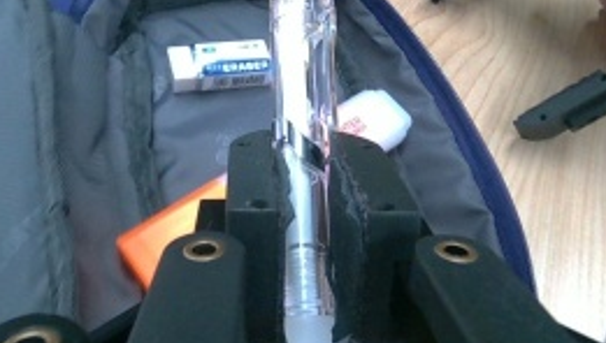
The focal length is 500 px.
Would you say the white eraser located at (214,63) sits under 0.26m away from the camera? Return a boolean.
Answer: True
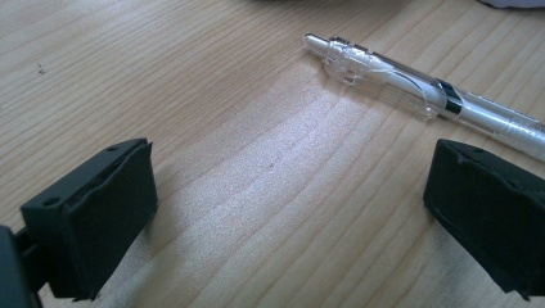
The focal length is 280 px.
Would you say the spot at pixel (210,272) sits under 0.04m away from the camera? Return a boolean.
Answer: False
